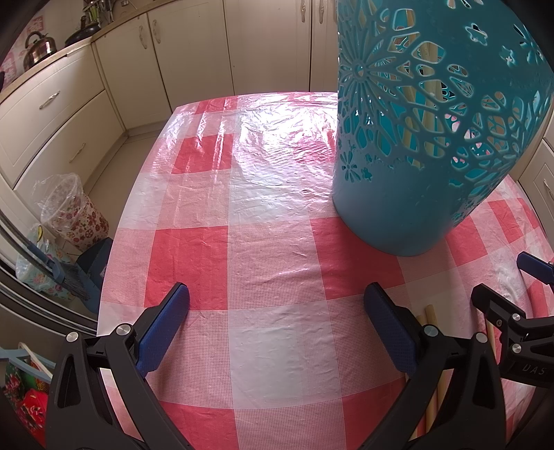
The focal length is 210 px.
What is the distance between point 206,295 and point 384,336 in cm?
9.7

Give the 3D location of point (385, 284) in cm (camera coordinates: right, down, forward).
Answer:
(6.7, 3.6, 11.5)

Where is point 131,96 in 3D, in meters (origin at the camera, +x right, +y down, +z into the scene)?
(-0.804, -0.715, 0.818)

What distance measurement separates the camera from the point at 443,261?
12.0 cm

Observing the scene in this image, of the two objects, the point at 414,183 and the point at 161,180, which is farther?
the point at 161,180

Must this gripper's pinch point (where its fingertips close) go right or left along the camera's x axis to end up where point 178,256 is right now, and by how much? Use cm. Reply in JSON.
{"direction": "left", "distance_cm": 6.3}

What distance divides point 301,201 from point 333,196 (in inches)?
0.93

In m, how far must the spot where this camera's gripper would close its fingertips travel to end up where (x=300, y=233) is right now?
0.034

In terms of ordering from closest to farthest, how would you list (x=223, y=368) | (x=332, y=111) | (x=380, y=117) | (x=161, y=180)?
(x=380, y=117), (x=223, y=368), (x=161, y=180), (x=332, y=111)

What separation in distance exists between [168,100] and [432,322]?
1.272 m

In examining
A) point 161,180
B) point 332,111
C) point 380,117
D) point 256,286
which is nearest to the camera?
point 380,117

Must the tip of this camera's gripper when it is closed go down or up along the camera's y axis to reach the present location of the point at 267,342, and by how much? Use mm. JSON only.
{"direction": "down", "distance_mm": 26}

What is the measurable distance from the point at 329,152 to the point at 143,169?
17.5 centimetres

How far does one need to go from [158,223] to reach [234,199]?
60 millimetres

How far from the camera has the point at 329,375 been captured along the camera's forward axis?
0.288 ft

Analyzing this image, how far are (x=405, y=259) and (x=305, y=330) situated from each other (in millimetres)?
82

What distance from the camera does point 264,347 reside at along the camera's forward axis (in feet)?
0.321

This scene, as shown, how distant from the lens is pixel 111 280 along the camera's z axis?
0.111 m

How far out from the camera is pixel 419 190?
0.078 meters

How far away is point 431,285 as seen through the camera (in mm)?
111

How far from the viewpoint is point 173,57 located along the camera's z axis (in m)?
0.693

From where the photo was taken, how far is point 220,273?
12.1 cm

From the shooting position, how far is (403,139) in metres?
0.067

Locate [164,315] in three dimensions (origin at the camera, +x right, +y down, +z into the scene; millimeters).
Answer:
(-50, 40, 80)

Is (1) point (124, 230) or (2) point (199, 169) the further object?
(2) point (199, 169)

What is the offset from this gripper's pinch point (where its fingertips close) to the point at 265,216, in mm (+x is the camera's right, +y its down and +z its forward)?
(-7, -41, 14)
